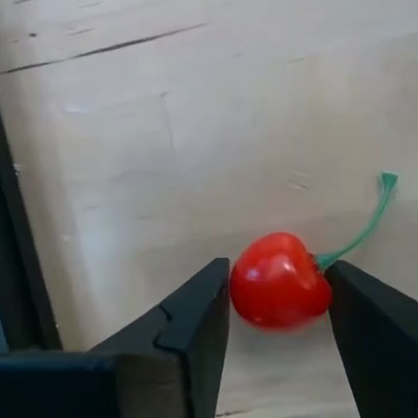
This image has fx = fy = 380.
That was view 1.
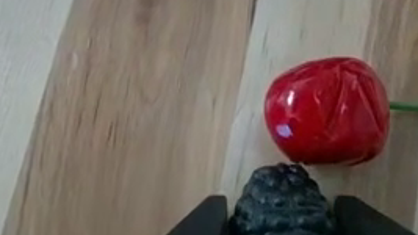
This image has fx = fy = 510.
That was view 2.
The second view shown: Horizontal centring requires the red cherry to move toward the left.
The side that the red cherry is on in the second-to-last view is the right.
